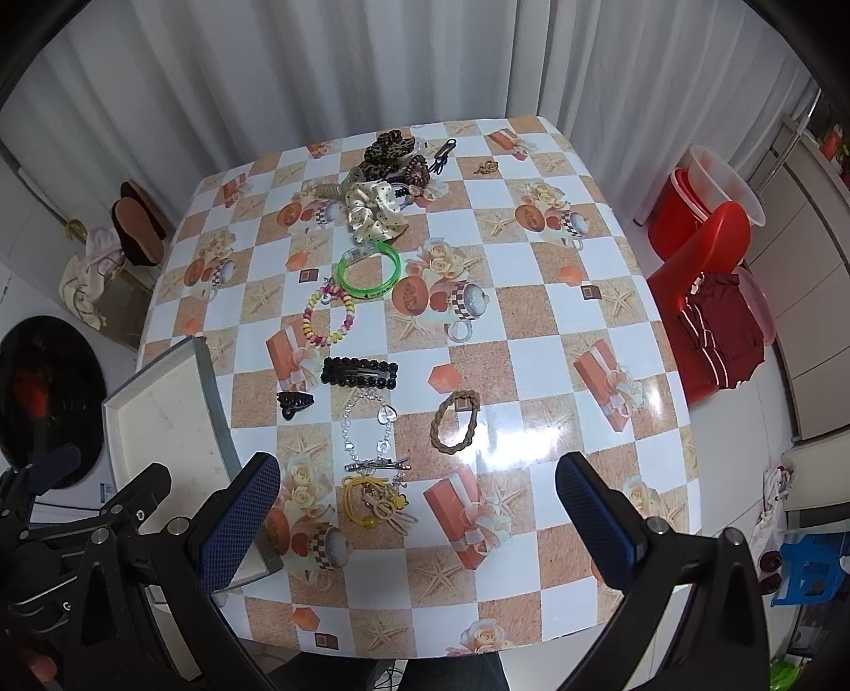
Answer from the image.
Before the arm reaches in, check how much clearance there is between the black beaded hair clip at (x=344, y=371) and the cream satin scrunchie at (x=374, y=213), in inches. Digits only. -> 5.8
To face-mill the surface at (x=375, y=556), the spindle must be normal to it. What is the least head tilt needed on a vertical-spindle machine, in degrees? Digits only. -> 0
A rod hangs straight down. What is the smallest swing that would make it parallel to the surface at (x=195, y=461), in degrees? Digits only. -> 87
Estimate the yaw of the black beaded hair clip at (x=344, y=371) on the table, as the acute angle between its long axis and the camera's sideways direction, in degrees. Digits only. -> 6
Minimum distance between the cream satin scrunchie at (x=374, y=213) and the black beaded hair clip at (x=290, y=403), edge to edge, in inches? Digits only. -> 7.7
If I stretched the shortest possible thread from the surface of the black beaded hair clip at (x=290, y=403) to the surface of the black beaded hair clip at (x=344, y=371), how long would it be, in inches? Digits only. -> 0.8
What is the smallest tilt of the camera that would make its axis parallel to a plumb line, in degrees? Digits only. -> 23
